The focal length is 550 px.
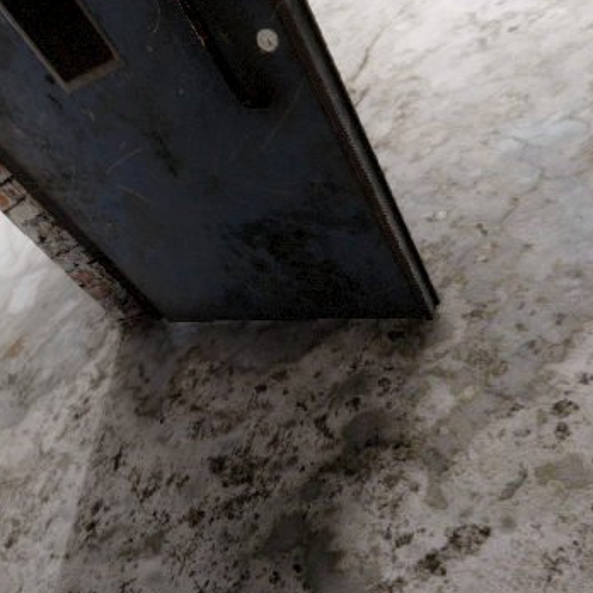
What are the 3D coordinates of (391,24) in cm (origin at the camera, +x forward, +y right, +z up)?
(328, 48, 150)

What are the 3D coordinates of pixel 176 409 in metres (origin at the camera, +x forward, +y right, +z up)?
(2.04, -0.47, -0.44)

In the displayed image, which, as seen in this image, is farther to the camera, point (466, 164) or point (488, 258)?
point (466, 164)

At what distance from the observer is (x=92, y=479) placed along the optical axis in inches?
78.1

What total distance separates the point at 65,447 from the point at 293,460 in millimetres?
1110

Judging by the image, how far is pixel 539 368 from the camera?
1.56m

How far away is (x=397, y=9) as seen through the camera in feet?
11.0

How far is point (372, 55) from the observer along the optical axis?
3.15 meters

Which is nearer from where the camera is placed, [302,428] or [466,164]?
[302,428]

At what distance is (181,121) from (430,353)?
99 centimetres

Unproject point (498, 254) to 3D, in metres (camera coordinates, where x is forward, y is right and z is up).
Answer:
(1.88, 0.61, 0.12)

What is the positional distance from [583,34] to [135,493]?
2.45 metres

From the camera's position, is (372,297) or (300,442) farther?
(372,297)

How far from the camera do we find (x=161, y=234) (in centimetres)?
190

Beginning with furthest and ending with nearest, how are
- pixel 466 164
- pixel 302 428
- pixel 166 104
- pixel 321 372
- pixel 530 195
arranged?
pixel 466 164 > pixel 530 195 > pixel 321 372 > pixel 302 428 > pixel 166 104

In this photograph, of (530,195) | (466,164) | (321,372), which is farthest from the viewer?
(466,164)

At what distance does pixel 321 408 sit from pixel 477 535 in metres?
0.58

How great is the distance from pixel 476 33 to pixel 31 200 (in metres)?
2.16

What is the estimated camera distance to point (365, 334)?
74.4 inches

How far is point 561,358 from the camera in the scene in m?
1.56

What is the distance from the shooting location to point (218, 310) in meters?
2.20

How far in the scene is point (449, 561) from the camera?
1.33 m

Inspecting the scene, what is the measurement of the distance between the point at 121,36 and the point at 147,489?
1424 millimetres
